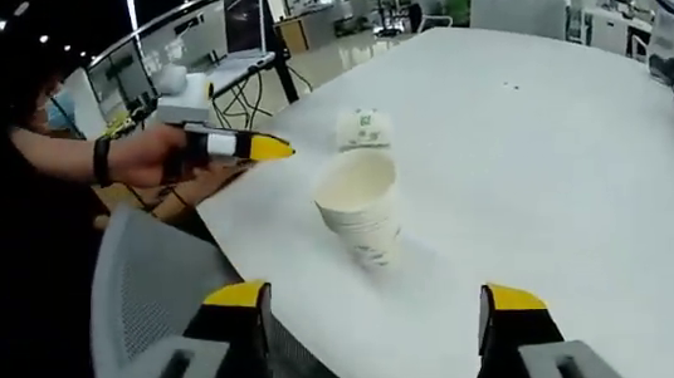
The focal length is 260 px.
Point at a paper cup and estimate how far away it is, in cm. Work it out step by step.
Location: (353, 178)
Edges: (319, 211), (394, 206)
Span in pixels = √((394 - 319)² + (211 - 206)²) = 75 px
True span ≈ 6.2 cm
Distance from the camera = focal length · true span / span in pixels = 260 · 6.2 / 75 = 21.5 cm
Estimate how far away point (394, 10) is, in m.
4.193
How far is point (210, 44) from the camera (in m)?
4.498
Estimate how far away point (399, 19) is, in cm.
416.1
